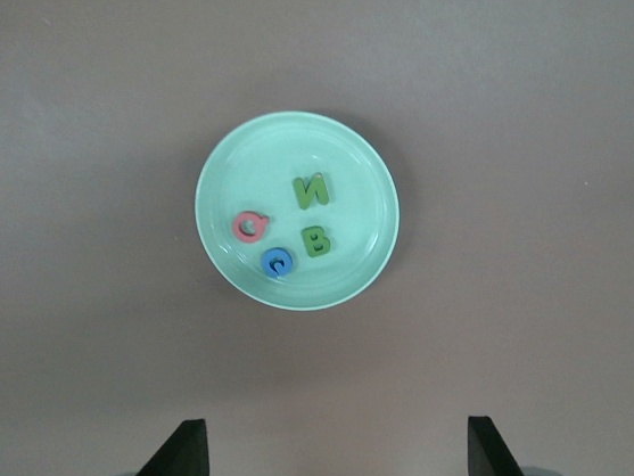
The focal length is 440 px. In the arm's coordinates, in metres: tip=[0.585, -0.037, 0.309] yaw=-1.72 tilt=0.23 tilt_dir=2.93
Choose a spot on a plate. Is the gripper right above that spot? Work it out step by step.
Plate: at (347, 161)
Spot straight below the gripper: (357, 223)
Offset right in the picture ≈ -0.008 m
Offset up in the picture ≈ 0.062 m
Picture right, in the arm's axes = (cos(yaw), sin(yaw)) = (cos(-1.72), sin(-1.72)) = (-0.149, -0.989)
Picture up, in the arm's axes = (-sin(yaw), cos(yaw)) = (0.989, -0.149)
Move = offset right · picture right + offset up · picture up = -0.008 · (-0.149, -0.989) + 0.062 · (0.989, -0.149) = (0.063, -0.001) m
New position = tip + move = (0.585, -0.037) + (0.063, -0.001) = (0.648, -0.038) m
Length of the move = √(0.063² + (-0.001)²) = 0.063 m
Lined up (within 0.02 m)? 0.063 ≥ 0.02, so no
